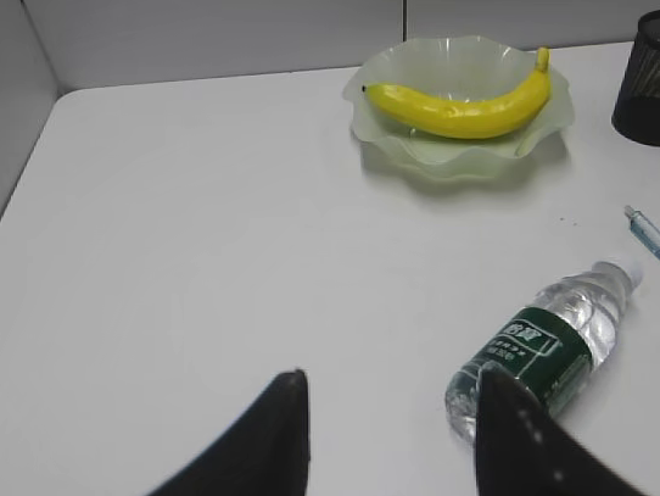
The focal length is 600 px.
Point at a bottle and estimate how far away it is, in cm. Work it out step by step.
Pixel: (560, 336)
Endpoints: (516, 316), (583, 385)
Span in pixels = √((583 - 516)² + (385 - 316)²) = 96 px
True span ≈ 5.5 cm
Distance = focal length × true span / span in pixels = 600 × 5.5 / 96 = 34.4 cm
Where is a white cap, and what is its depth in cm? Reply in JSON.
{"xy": [627, 263], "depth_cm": 42.9}
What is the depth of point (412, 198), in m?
0.54
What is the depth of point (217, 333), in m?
0.43
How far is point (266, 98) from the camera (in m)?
0.66
